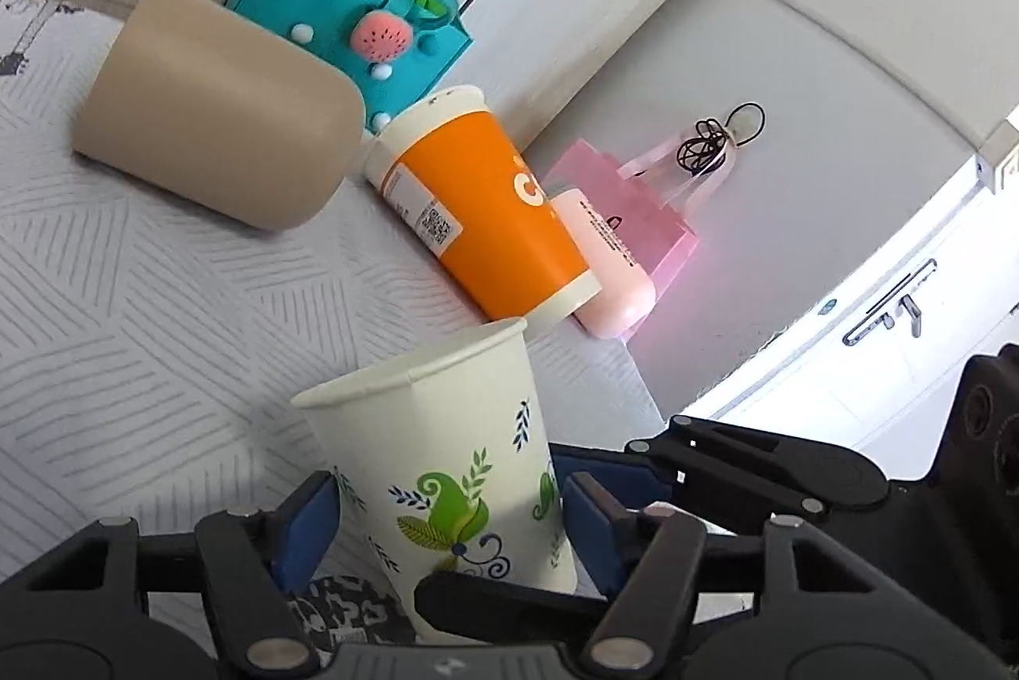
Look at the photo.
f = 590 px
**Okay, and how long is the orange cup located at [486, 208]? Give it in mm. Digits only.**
131

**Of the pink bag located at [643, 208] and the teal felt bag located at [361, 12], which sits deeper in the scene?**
pink bag

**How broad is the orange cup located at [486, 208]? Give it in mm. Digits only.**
67

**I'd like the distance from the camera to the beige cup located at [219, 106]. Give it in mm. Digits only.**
179

